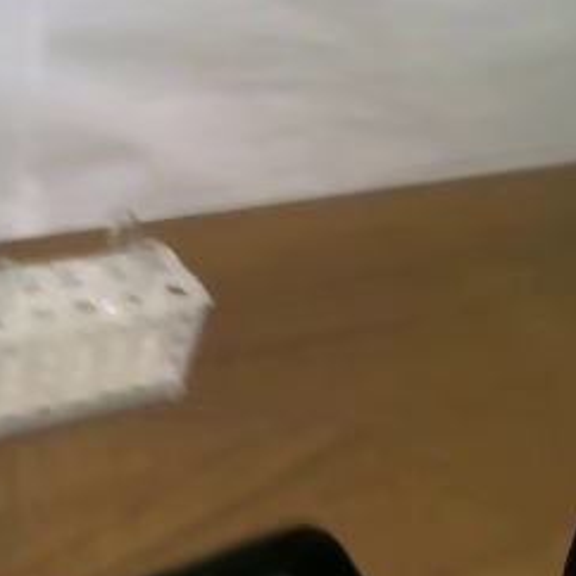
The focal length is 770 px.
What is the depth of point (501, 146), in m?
0.888
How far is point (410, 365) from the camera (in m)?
0.621
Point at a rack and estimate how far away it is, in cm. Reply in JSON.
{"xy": [51, 343], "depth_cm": 45.3}
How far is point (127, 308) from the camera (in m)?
0.470
